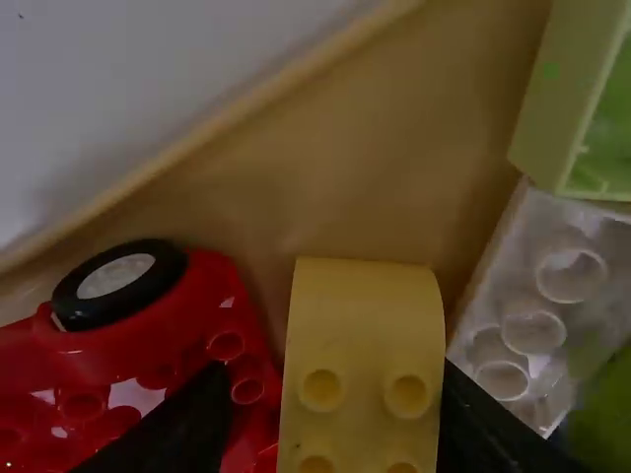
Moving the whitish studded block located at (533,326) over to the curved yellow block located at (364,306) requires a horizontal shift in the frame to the left.
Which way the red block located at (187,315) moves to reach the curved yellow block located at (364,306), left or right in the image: right.
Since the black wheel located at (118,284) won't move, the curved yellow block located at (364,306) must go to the left in the image to meet it.
